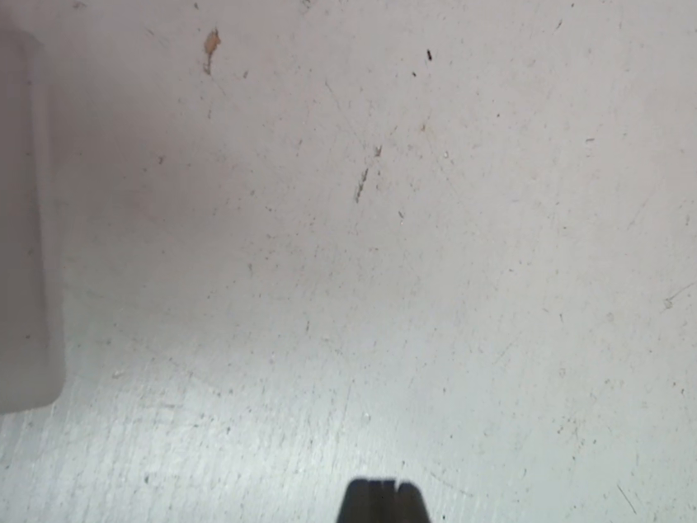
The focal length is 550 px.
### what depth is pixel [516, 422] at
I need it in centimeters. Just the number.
21.1

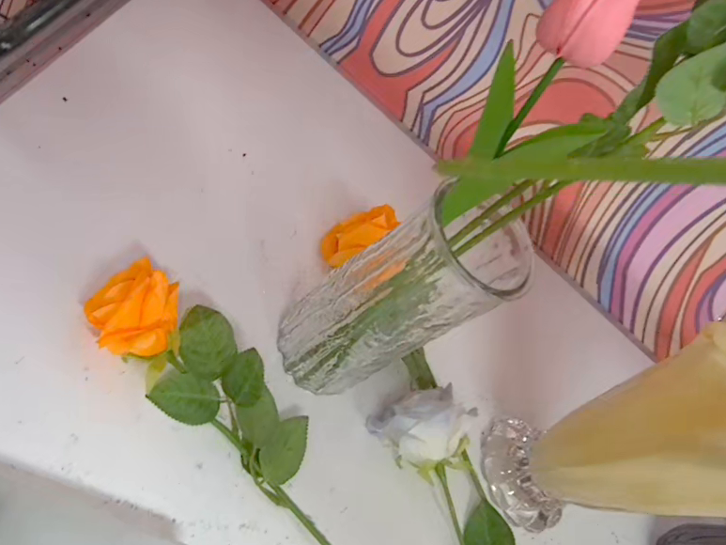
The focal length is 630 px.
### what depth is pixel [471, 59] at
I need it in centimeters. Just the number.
69.5

